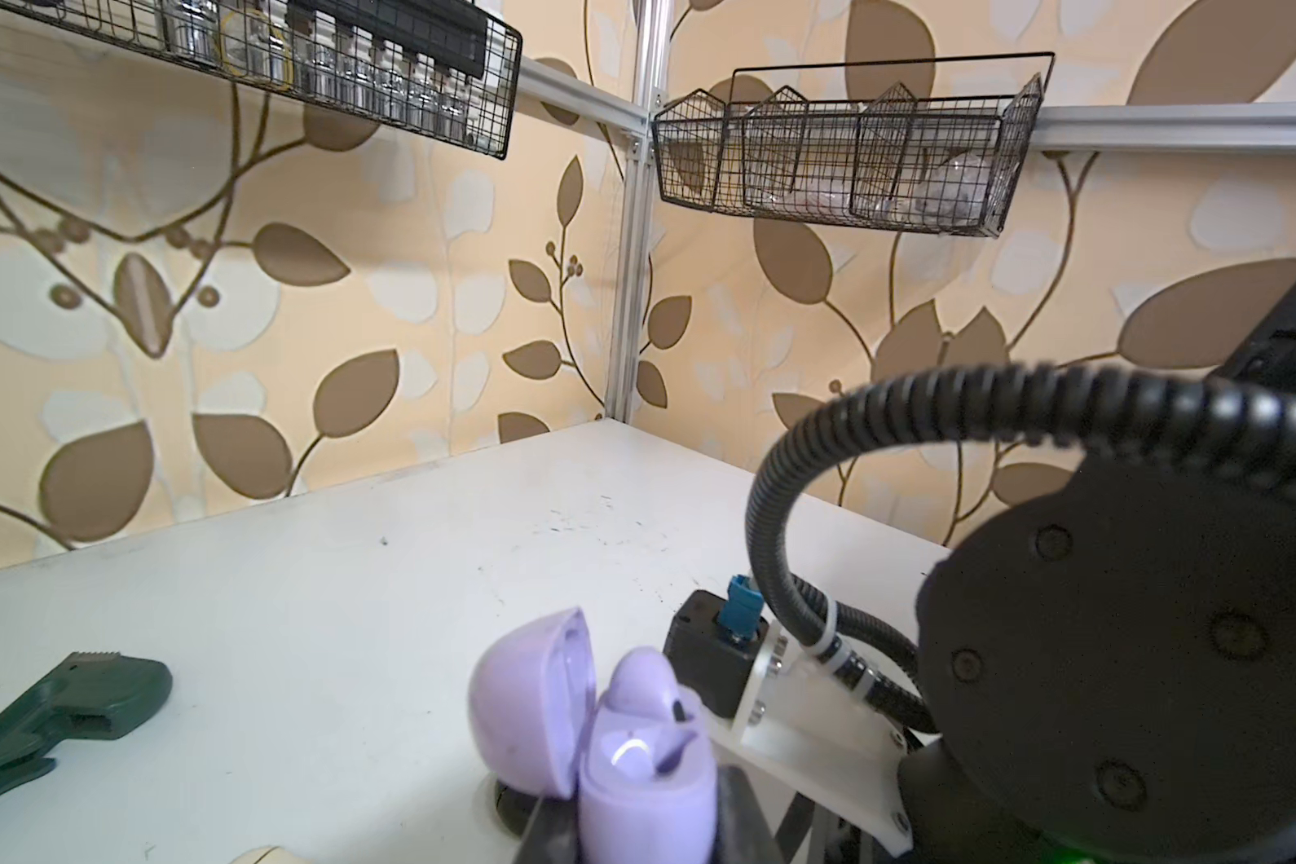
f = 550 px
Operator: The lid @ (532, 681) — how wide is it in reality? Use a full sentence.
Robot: A grasp on the lid @ (532, 681) requires a jaw opening of about 20 millimeters.
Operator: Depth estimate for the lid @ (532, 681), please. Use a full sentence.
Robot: Relative to the camera, the lid @ (532, 681) sits at a depth of 80 millimeters.
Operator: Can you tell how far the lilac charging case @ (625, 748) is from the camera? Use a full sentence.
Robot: From the lens, the lilac charging case @ (625, 748) is about 81 millimeters away.
